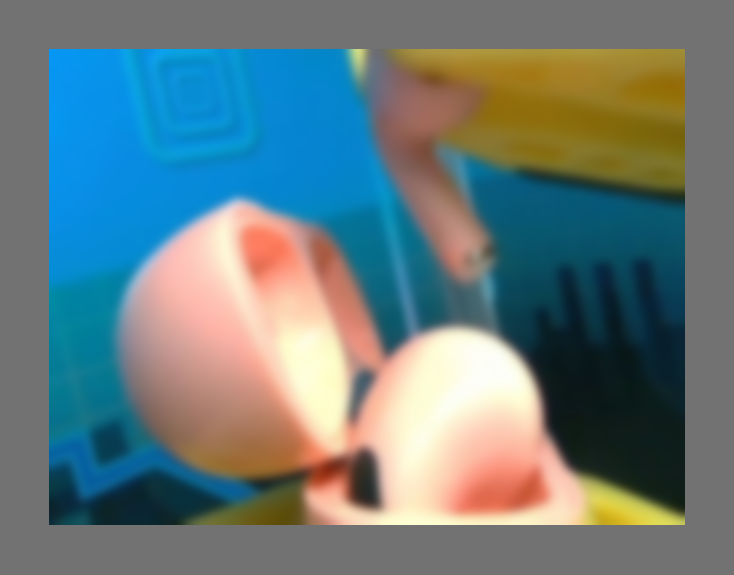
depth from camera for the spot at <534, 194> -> Around 804 mm.
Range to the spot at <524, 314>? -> Around 850 mm.
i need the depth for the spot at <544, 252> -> Around 814 mm.
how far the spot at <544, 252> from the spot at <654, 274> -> Around 123 mm.
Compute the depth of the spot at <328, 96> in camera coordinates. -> Around 780 mm.
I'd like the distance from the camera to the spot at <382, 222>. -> Around 821 mm.
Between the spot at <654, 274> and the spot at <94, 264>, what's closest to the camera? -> The spot at <94, 264>.
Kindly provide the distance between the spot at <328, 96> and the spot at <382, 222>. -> Around 141 mm.
